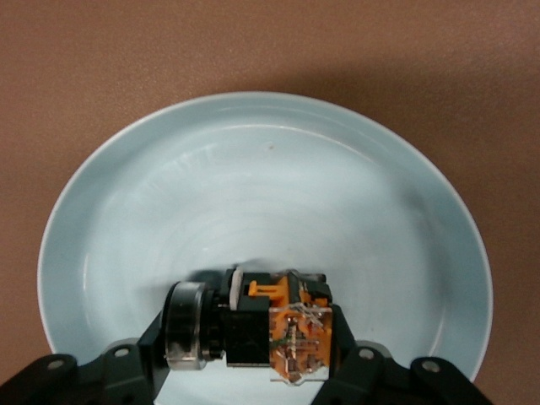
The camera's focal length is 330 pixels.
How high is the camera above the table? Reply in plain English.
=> The camera is 13.7 cm above the table.
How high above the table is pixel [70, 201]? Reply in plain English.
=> Relative to the table, the height of pixel [70, 201] is 1.9 cm.
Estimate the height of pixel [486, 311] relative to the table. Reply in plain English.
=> Relative to the table, the height of pixel [486, 311] is 2.0 cm.
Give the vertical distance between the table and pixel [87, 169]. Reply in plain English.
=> Relative to the table, the height of pixel [87, 169] is 2.0 cm.
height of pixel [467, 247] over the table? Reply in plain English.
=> Pixel [467, 247] is 1.5 cm above the table.
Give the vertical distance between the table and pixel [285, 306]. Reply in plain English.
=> Relative to the table, the height of pixel [285, 306] is 3.0 cm.
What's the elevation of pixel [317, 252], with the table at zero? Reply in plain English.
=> Relative to the table, the height of pixel [317, 252] is 0.0 cm.
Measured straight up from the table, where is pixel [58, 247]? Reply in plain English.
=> Measured up from the table, pixel [58, 247] is at 1.8 cm.
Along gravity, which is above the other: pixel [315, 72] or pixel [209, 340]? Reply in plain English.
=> The one that's higher is pixel [209, 340].
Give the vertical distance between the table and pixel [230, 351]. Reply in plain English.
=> Relative to the table, the height of pixel [230, 351] is 3.5 cm.
